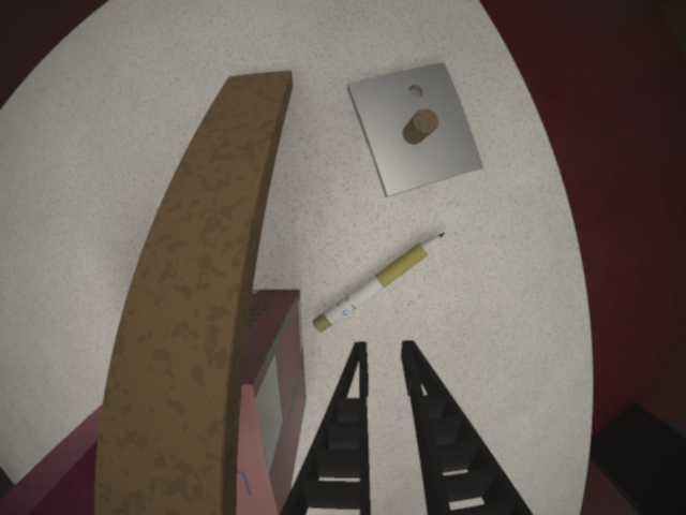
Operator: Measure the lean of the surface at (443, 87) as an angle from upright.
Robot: roughly 90 deg
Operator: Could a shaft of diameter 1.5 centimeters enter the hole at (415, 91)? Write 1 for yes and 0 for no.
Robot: 0
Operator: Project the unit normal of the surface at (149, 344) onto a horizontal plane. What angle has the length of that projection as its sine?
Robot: roughly 42 deg
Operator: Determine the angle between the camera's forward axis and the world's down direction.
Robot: roughly 9 deg
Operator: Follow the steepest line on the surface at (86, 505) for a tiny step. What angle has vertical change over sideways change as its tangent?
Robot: roughly 90 deg
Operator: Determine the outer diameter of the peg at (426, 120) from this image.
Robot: roughly 1.3 centimeters
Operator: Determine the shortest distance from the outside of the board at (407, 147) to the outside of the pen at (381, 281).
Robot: roughly 3.1 centimeters
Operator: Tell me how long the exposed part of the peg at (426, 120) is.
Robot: roughly 3.0 centimeters
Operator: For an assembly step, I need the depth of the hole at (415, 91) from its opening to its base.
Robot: roughly 0.8 centimeters
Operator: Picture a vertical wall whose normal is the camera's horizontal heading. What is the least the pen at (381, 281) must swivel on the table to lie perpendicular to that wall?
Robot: roughly 56 deg
